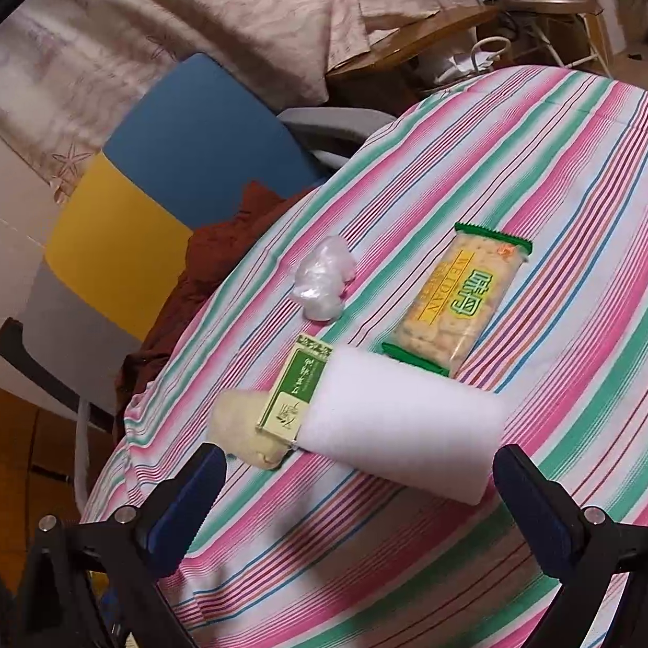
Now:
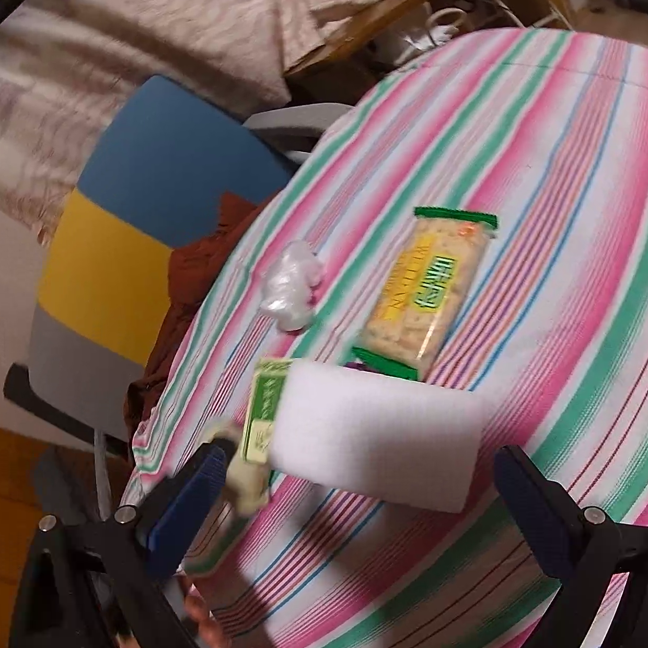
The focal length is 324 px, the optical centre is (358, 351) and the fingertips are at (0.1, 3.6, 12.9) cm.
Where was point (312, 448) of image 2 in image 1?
[343, 428]
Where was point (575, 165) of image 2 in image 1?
[604, 207]
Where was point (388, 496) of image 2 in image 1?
[411, 482]
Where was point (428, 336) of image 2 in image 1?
[461, 341]
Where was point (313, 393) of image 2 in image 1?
[354, 376]
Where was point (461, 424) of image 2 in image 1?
[486, 421]
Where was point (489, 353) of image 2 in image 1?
[513, 363]
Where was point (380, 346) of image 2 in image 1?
[413, 345]
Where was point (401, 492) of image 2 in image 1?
[423, 479]
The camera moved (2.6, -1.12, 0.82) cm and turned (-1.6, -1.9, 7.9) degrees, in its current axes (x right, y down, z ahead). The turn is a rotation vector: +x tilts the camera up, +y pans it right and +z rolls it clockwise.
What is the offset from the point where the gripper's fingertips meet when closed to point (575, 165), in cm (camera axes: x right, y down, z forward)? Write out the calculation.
In image 1: (604, 207)
Lens distortion: too large to triangulate
Depth by eye: about 14.8 cm
Right of the camera: about 14.1 cm
Down from the camera: about -12.1 cm
Offset = (right, down, depth) - fingertips = (14.1, -12.1, 14.8) - (0.1, 3.6, 12.9) = (14.0, -15.7, 1.9) cm
Would closing now pinch that exact spot? no
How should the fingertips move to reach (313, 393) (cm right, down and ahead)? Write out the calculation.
In image 1: (354, 376)
Lens distortion: small
With the camera's turn undone = (354, 376) rotated by (1.6, 1.9, -7.9) degrees = (368, 367)
Parallax in x = 368 - 313 = 55 px
Pixels from centre = 368 - 358 = 10 px
Depth = (focal length * move right - pixels from centre * move ahead) / parallax = (324 * 2.6 - 10 * 0.82) / 55 = (842.4 - 8.2) / 55 = 834.2 / 55 = 15.2 cm
Right of the camera = (x - centre x) * depth / focal length = (313 - 358) * 15.2 / 324 = -2.1 cm
Down from the camera = (y - centre y) * depth / focal length = (393 - 351) * 15.2 / 324 = 2.0 cm
Offset = (right, down, depth) - fingertips = (-2.1, 2.0, 15.2) - (0.1, 3.6, 12.9) = (-2.2, -1.6, 2.3) cm
Would closing now pinch that exact spot? no
